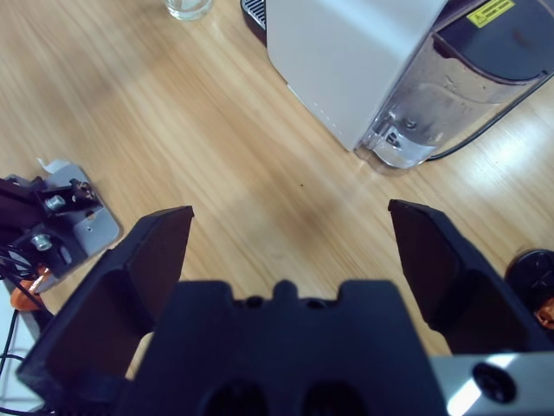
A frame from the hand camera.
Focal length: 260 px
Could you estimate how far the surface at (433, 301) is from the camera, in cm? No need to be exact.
About 8 cm.
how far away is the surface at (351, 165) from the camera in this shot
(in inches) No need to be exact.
It's about 13 in away.
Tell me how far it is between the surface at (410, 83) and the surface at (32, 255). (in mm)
~378 mm
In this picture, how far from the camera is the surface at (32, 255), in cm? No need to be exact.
It's about 25 cm away.
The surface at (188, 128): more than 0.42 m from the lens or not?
No.
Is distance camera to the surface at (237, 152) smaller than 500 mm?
Yes.
